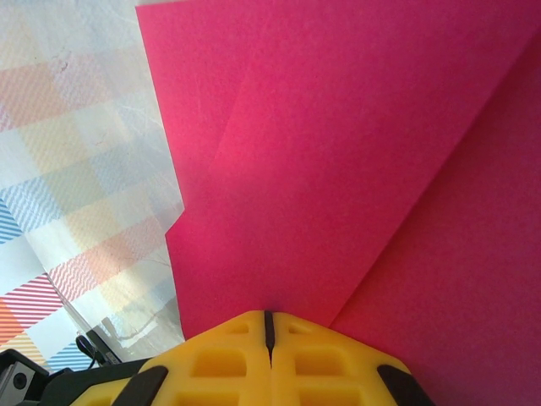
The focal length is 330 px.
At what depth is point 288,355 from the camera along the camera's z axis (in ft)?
0.218

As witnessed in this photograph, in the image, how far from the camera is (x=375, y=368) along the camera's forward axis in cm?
6.1

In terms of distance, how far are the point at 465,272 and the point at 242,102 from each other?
0.046 m

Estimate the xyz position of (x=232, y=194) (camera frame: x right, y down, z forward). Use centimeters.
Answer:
(-0.8, -0.2, 7.7)

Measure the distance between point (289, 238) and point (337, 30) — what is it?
0.041 m

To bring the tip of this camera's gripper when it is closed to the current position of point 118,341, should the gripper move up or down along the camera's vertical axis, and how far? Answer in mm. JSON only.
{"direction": "down", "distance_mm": 110}

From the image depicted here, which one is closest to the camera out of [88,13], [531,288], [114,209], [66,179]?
[531,288]

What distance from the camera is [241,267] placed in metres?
0.089

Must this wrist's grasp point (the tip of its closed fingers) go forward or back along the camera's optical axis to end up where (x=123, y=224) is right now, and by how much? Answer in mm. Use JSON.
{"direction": "forward", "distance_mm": 56}

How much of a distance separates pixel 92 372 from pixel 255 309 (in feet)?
0.205

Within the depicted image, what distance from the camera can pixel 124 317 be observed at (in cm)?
25.8

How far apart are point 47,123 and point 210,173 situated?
12.6 cm

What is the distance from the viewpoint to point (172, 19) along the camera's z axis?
0.214ft

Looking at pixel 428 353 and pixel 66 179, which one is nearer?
pixel 428 353

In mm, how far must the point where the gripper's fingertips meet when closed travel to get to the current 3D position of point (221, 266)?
23

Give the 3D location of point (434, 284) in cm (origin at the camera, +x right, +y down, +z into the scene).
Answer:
(2.6, 1.3, 5.2)

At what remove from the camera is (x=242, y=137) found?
0.216 ft

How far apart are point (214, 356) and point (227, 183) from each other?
38 millimetres

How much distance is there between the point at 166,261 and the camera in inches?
5.22

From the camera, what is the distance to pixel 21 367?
0.129 metres

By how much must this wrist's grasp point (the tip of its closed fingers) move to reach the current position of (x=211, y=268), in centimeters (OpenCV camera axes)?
(-1.8, -1.6, 0.8)

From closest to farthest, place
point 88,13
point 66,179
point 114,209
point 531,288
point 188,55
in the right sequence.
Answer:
point 531,288
point 188,55
point 88,13
point 114,209
point 66,179

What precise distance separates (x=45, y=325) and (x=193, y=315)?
679mm

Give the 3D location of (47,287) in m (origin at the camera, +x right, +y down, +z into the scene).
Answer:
(-0.418, 0.158, 0.629)

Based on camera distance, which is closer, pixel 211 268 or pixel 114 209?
pixel 211 268

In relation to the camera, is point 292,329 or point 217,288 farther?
point 217,288

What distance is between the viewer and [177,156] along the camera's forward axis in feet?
0.284
